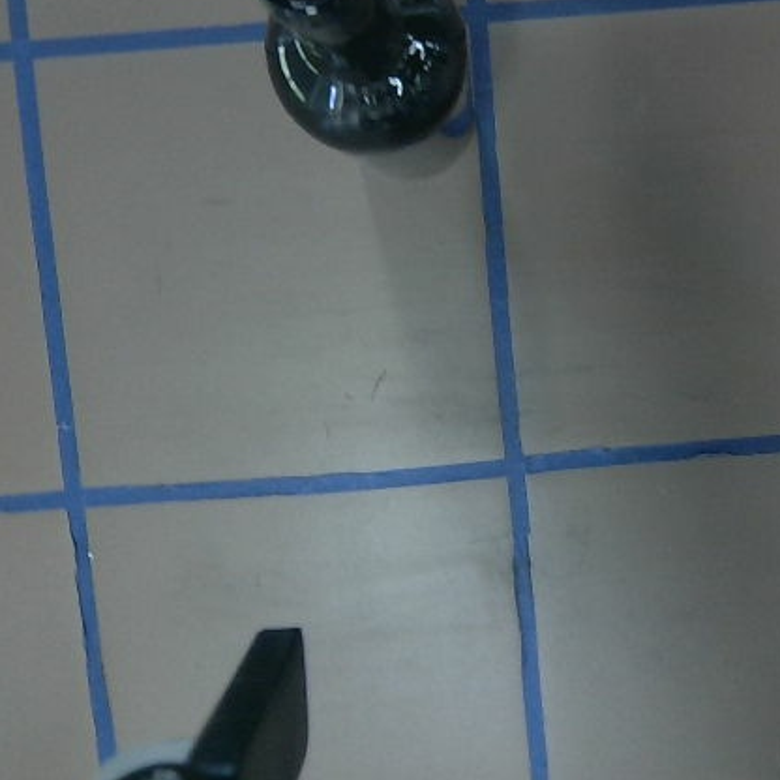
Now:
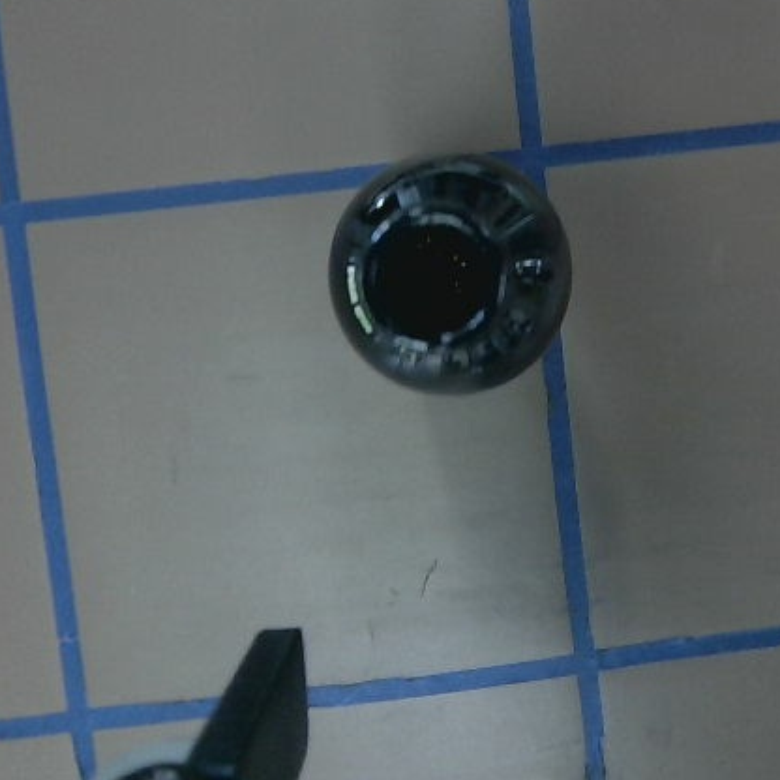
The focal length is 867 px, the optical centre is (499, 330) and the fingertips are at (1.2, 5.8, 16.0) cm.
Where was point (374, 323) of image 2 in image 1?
[305, 92]
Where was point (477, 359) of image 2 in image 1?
[386, 117]
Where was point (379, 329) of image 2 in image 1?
[310, 95]
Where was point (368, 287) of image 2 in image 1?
[296, 61]
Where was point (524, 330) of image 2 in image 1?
[421, 98]
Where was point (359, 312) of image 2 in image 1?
[292, 85]
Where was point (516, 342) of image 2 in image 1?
[415, 107]
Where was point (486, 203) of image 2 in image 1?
out of view
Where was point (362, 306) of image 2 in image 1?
[294, 79]
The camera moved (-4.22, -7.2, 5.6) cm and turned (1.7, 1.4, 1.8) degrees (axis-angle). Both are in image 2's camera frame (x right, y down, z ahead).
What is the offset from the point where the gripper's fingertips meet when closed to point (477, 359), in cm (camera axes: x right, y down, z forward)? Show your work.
Match in image 1: (386, 117)
Lens distortion: small
Without the rotation = (386, 117) rotated by (-1.7, -1.4, -1.8) degrees = (359, 147)
Shift in y = 147 - 359 = -212 px
Pixels from centre = 147 - 330 = -183 px
Depth = (focal length * move down - pixels from centre * move ahead) / shift = (867 * (-7.2) - (-183) * 5.6) / (-212) = (-6242.4 - (-1024.8)) / (-212) = -5217.6 / (-212) = 24.6 cm
Right of the camera = (x - centre x) * depth / focal length = (477 - 499) * 24.6 / 867 = -0.6 cm
Down from the camera = (y - centre y) * depth / focal length = (359 - 330) * 24.6 / 867 = 0.8 cm
From the fingertips = (right, down, depth) - fingertips = (-0.6, 0.8, 24.6) - (1.2, 5.8, 16.0) = (-1.8, -5.0, 8.6) cm
Between the fingers? no
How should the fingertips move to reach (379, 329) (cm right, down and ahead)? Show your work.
Match in image 1: (310, 95)
Lens distortion: small
Without the rotation = (310, 95) rotated by (-1.7, -1.4, -1.8) degrees = (282, 127)
Shift in y = 127 - 329 = -202 px
Pixels from centre = 127 - 330 = -203 px
Depth = (focal length * move down - pixels from centre * move ahead) / shift = (867 * (-7.2) - (-203) * 5.6) / (-202) = (-6242.4 - (-1136.8)) / (-202) = -5105.6 / (-202) = 25.3 cm
Right of the camera = (x - centre x) * depth / focal length = (379 - 499) * 25.3 / 867 = -3.5 cm
Down from the camera = (y - centre y) * depth / focal length = (329 - 330) * 25.3 / 867 = 0.0 cm
From the fingertips = (right, down, depth) - fingertips = (-3.5, 0.0, 25.3) - (1.2, 5.8, 16.0) = (-4.7, -5.8, 9.3) cm
Between the fingers? no
